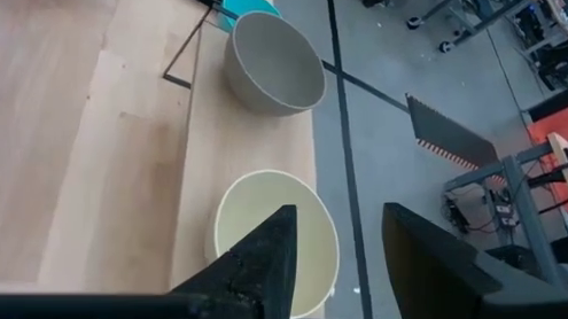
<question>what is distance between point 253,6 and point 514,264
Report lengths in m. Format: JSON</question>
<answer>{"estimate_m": 2.082}</answer>
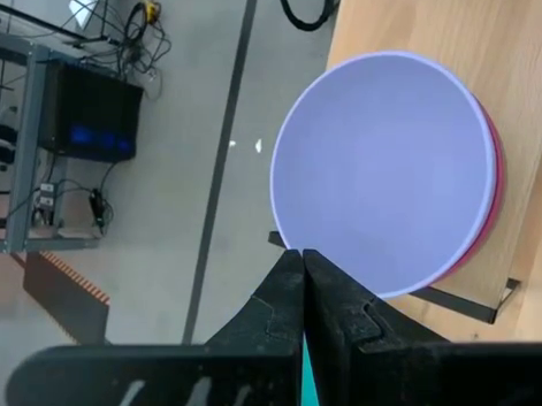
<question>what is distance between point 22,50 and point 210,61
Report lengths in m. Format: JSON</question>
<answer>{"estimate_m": 1.051}</answer>
